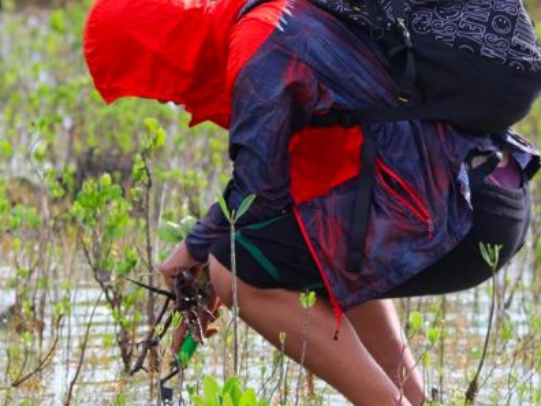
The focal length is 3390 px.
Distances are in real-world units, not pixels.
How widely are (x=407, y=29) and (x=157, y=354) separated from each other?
6.13ft

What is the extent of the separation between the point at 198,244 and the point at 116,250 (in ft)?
7.36

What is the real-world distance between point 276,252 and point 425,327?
2.46m

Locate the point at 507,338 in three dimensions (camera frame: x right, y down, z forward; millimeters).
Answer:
(598, 341, 8537)

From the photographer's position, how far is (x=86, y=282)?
35.6 feet

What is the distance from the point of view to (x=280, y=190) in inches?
285

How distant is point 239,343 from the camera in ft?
30.7

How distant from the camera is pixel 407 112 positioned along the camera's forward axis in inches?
285

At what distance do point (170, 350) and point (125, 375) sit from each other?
17 cm

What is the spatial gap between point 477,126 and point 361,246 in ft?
1.20

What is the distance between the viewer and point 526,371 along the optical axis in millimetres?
8989

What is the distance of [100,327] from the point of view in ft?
32.9

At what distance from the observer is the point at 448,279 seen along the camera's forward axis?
776cm

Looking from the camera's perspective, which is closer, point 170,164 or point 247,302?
point 247,302

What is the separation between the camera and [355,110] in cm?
724

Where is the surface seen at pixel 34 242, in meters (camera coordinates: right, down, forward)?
(-0.73, 0.12, 10.53)

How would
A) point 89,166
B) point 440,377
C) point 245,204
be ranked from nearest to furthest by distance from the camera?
point 245,204, point 440,377, point 89,166

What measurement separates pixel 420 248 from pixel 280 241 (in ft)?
1.05

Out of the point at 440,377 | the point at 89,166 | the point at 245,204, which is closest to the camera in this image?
the point at 245,204

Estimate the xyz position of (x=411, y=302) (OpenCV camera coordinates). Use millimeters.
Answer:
(431, 304, 10314)

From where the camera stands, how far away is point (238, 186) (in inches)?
289

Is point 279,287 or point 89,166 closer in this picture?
point 279,287

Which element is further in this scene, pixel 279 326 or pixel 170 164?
pixel 170 164
